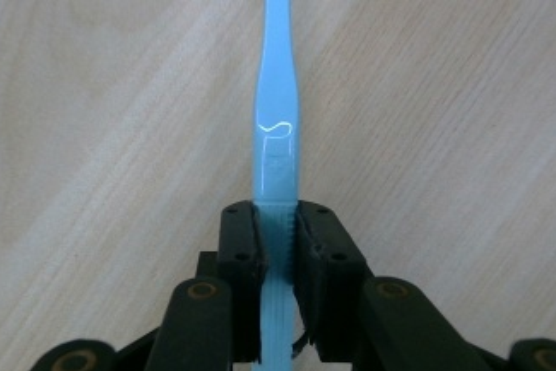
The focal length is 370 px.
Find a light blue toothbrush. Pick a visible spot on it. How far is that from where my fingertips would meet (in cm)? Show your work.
Where the fingertips would meet: at (276, 230), depth ≈ 11.4 cm
Light blue toothbrush: at (276, 147), depth ≈ 9.3 cm
Ahead = object depth - fingertip depth = 9.3 - 11.4 = -2.1 cm
Right of the fingertips ≈ -0.2 cm
Down from the fingertips ≈ -2.2 cm
Distance = sqrt(ahead^2 + right^2 + down^2) = sqrt((-2.1)^2 + (-0.2)^2 + (-2.2)^2) = 3.0 cm
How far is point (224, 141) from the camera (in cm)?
11.8
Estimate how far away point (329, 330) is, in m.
0.077
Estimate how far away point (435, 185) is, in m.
0.120
